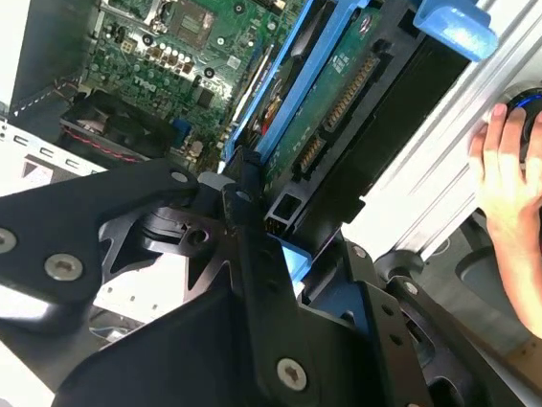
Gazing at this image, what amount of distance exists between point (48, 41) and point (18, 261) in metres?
0.336

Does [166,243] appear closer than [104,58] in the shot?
Yes

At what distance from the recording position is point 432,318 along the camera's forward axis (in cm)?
10.9

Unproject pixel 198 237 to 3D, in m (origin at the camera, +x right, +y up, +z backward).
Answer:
(-0.021, -0.010, -0.110)

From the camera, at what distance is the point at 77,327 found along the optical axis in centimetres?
6.4

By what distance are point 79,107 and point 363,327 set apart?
0.339 metres

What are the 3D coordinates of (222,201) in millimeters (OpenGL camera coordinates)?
(-15, 1, -119)

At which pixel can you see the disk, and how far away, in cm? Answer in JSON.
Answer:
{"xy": [339, 117], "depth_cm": 11.0}

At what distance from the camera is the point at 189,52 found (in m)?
0.418

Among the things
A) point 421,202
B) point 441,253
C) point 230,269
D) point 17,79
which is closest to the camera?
point 230,269

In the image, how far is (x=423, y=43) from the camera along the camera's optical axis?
3.85 inches

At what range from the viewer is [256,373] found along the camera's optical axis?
6.1cm

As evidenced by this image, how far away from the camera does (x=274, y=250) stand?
94 millimetres

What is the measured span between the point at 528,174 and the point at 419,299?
0.411 m

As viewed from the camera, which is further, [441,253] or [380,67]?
[441,253]

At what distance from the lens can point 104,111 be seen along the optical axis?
1.178 feet

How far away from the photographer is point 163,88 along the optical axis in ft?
1.436

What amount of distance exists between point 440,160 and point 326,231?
0.446 meters
